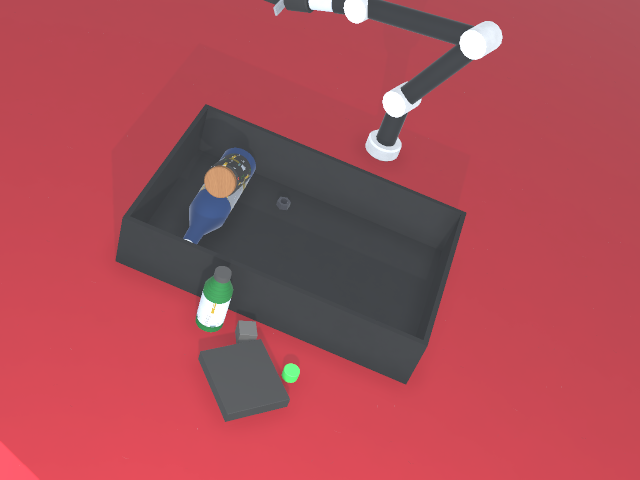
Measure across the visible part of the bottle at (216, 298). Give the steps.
Real span ~ 5.0 cm
Opposite edges: (202, 295), (229, 302)
Apparent span = sqrt((229 - 202)**2 + (302 - 295)**2) = 28 px
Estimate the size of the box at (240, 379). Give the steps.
Real span ~ 12.3 cm
Opposite edges: (212, 392), (273, 366)
Apparent span = sqrt((273 - 212)**2 + (392 - 366)**2) = 66 px
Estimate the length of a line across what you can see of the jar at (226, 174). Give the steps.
Real span ~ 6.3 cm
Opposite edges: (216, 163), (238, 187)
Apparent span = sqrt((238 - 216)**2 + (187 - 163)**2) = 33 px
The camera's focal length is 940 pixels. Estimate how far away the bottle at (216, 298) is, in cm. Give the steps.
Distance from the camera = focal length * real span / apparent span = 940 * 5.0 / 28 = 167.9 cm
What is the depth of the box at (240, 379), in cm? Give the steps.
Distance from the camera = focal length * real span / apparent span = 940 * 12.3 / 66 = 175.2 cm
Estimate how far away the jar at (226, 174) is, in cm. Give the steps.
Distance from the camera = focal length * real span / apparent span = 940 * 6.3 / 33 = 179.5 cm
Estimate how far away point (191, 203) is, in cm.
187.8
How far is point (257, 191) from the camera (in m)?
2.03
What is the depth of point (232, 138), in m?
2.03
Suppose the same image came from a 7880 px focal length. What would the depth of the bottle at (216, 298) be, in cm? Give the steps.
Distance from the camera = focal length * real span / apparent span = 7880 * 5.0 / 28 = 1407.1 cm
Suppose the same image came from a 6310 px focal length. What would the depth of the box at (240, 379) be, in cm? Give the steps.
Distance from the camera = focal length * real span / apparent span = 6310 * 12.3 / 66 = 1176.0 cm
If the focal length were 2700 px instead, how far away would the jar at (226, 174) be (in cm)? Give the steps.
Distance from the camera = focal length * real span / apparent span = 2700 * 6.3 / 33 = 515.5 cm
